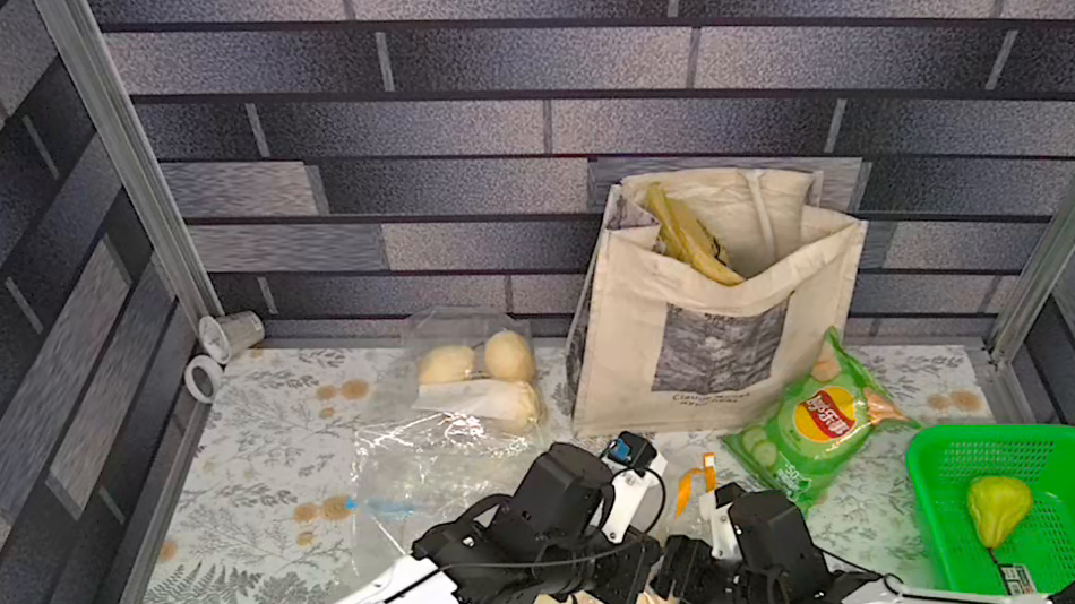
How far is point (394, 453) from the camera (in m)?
1.068
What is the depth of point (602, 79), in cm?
96.8
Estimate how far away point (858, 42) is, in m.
0.934
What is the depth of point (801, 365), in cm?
105.3
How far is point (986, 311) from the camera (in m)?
1.244
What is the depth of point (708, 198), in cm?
108.3
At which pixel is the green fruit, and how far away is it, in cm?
(996, 503), 98.8 cm
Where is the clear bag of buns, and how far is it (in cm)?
(479, 369), 113.9 cm
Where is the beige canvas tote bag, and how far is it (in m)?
(704, 296), 0.902 m
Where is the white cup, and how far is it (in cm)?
(222, 335), 116.9 cm
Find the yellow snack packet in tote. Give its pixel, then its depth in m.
(682, 235), 0.974 m
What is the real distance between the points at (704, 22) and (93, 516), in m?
0.902
